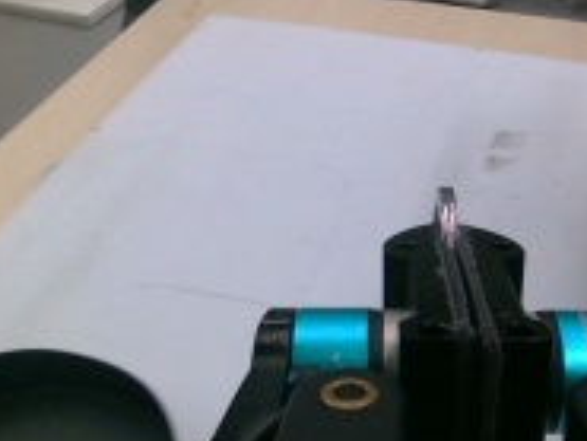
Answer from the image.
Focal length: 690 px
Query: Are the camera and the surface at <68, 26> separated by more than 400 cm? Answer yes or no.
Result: No
